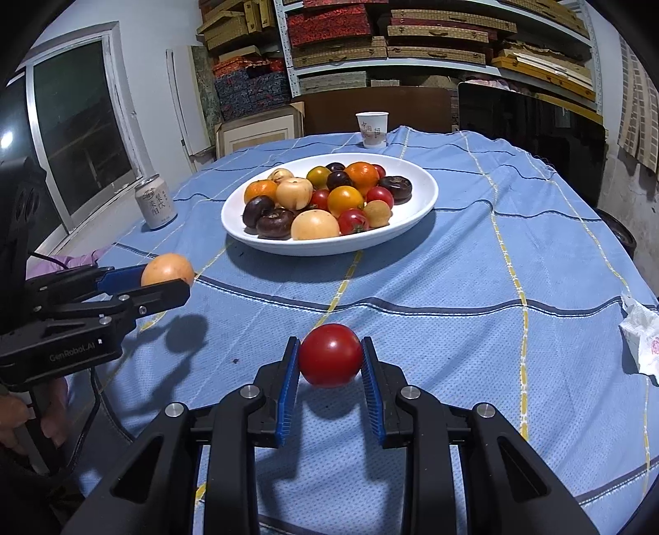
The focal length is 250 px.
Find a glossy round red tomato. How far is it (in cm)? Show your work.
Position in the image: (376, 194)
Edge pixels: (367, 192), (394, 200)
Size in pixels = sqrt((394 - 367)^2 + (200 - 192)^2) = 28 px
Real size ≈ 2.9 cm
Depth = focal length * real size / size in pixels = 250 * 2.9 / 28 = 25.9 cm
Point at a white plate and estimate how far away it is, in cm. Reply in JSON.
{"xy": [406, 222], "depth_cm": 20.1}
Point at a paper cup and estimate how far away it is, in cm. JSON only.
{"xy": [371, 123], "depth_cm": 47.1}
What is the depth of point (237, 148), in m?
1.397
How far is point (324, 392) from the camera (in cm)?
13.9
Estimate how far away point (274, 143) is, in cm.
70.2
